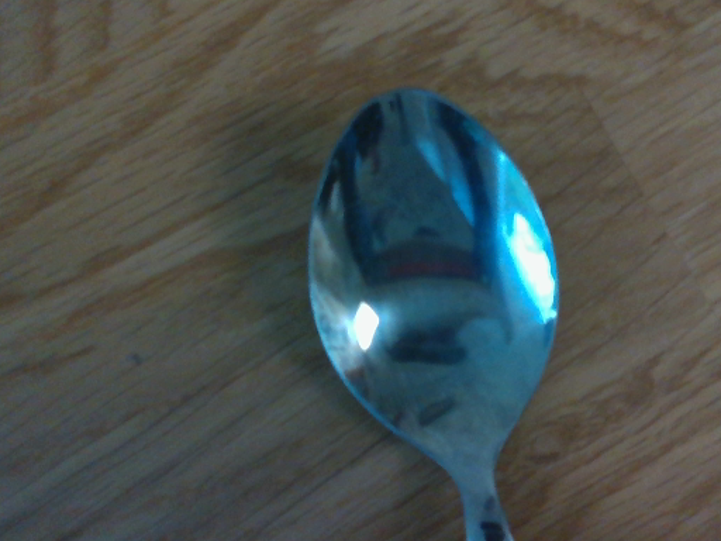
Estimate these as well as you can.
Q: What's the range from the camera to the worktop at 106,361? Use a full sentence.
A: The camera is separated from the worktop at 106,361 by 6 in.
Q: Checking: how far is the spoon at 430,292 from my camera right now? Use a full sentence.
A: Along the camera's viewing axis, the spoon at 430,292 is 5 in out.
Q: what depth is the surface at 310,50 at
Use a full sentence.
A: The depth of the surface at 310,50 is 7 in.
